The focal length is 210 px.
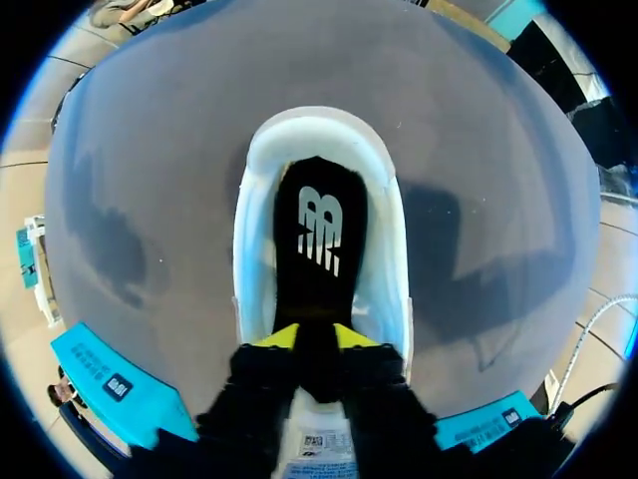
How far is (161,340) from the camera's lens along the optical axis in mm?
215

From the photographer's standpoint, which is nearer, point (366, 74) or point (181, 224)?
point (366, 74)

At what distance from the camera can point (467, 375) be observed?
0.694 ft

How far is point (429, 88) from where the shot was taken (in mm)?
147

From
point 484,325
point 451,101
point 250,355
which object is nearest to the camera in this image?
point 250,355

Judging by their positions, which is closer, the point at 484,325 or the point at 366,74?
the point at 366,74

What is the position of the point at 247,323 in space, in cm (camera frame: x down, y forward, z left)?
(4.1, 10.1, 3.6)

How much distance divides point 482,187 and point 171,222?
32.7cm

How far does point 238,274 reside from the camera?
97 mm

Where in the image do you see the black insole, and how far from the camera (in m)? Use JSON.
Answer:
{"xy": [319, 240], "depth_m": 0.133}

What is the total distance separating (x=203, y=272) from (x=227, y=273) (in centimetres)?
2.8

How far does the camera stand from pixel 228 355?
21.0cm

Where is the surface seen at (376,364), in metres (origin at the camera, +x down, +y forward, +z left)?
(0.050, 0.075, -0.025)

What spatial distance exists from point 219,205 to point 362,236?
0.428ft

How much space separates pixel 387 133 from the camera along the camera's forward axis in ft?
0.527

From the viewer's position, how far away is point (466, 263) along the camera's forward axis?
180 millimetres

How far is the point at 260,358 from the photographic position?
0.257ft

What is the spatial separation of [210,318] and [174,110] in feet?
0.781

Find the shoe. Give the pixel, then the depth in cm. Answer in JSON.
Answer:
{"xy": [384, 230], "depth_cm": 9.1}
